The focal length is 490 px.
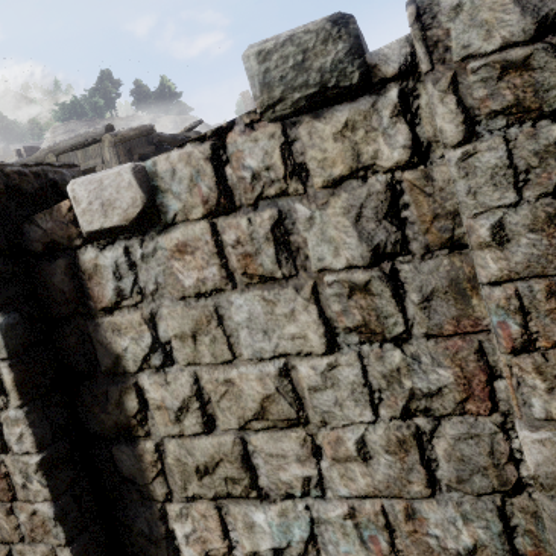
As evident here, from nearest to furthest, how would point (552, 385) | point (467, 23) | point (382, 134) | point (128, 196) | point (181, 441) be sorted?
1. point (467, 23)
2. point (552, 385)
3. point (382, 134)
4. point (128, 196)
5. point (181, 441)

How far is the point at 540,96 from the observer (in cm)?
197

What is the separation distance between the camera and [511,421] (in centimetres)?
271

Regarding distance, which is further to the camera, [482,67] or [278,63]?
[278,63]

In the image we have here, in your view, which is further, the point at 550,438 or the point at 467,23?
the point at 550,438

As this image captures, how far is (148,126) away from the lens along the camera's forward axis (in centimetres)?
1585

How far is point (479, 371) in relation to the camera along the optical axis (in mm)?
2707

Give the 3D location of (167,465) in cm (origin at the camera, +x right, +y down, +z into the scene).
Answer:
(-77, 131, 356)

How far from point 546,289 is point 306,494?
78.5 inches

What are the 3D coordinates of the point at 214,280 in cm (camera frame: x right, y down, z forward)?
(-40, 0, 311)

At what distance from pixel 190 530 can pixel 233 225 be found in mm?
2227

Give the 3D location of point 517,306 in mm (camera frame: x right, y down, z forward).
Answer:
(1074, 118, 2191)

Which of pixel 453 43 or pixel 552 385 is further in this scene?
pixel 552 385

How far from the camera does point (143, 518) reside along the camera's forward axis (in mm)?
3740

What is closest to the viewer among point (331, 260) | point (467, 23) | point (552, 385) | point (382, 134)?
point (467, 23)

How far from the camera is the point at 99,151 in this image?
14448 mm

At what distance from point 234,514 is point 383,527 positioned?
3.30 ft

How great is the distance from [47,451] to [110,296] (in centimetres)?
113

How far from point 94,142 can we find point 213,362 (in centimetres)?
1313

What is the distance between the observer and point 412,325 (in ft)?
9.08

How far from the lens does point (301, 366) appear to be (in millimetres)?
3048

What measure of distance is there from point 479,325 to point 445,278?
31 centimetres

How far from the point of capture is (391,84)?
8.21 feet
